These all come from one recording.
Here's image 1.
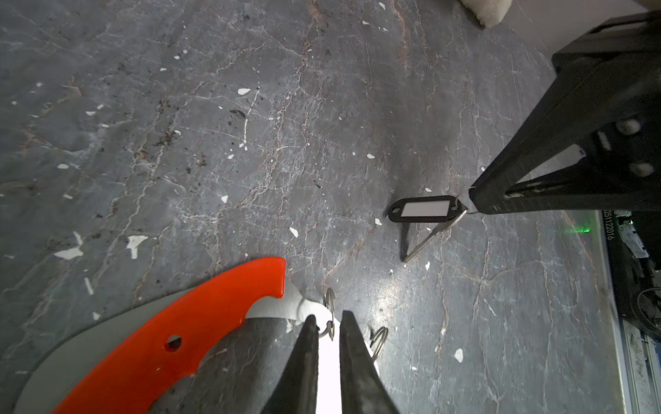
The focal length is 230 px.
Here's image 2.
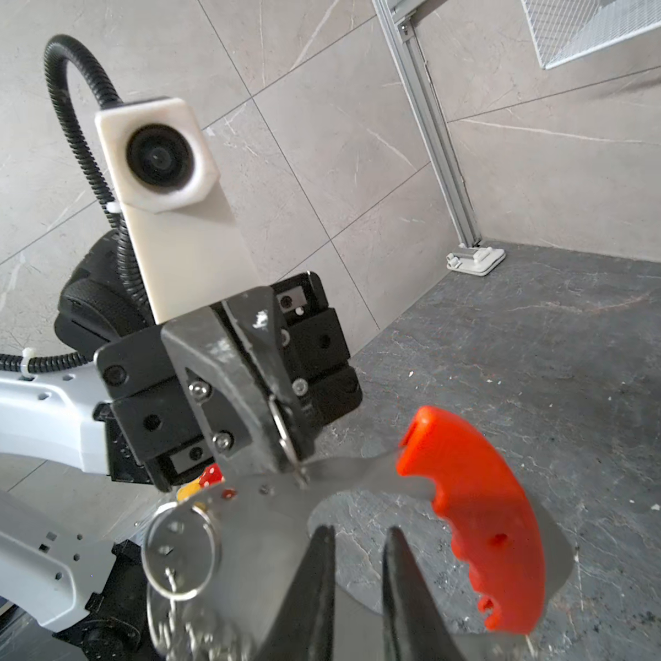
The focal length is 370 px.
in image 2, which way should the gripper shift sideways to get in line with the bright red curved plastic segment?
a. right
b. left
a
